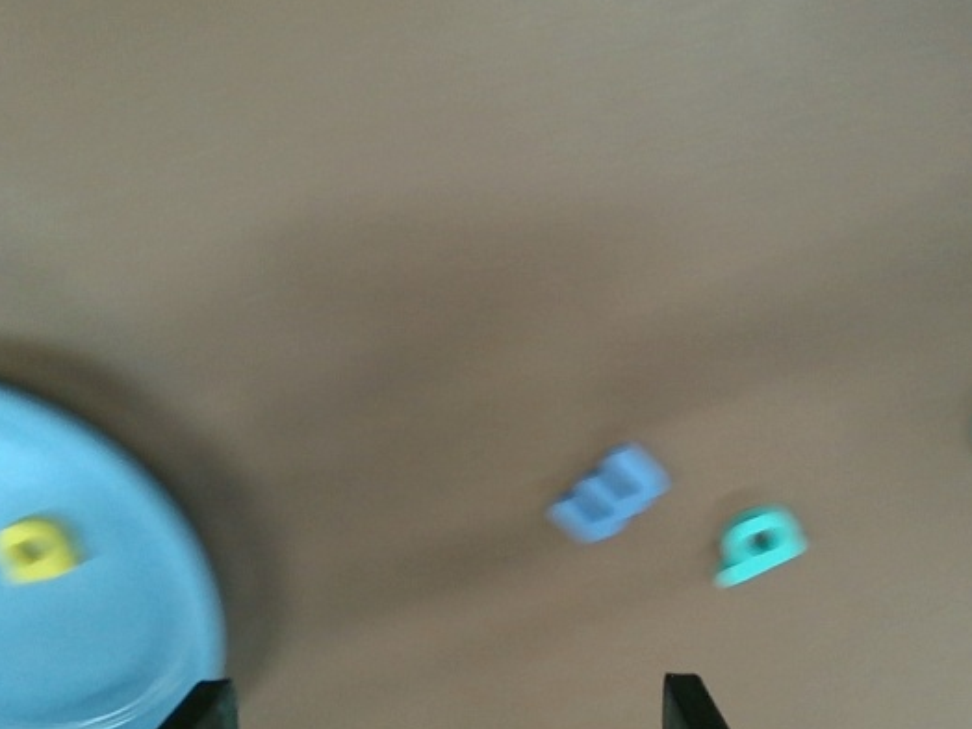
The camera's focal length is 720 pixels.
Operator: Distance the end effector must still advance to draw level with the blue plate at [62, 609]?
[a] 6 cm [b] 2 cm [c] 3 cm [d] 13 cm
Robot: [d] 13 cm
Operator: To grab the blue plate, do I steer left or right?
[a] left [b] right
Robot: [a] left
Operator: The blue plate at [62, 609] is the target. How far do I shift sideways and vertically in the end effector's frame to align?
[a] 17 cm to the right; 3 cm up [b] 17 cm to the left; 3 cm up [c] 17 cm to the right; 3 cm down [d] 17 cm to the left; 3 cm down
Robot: [d] 17 cm to the left; 3 cm down
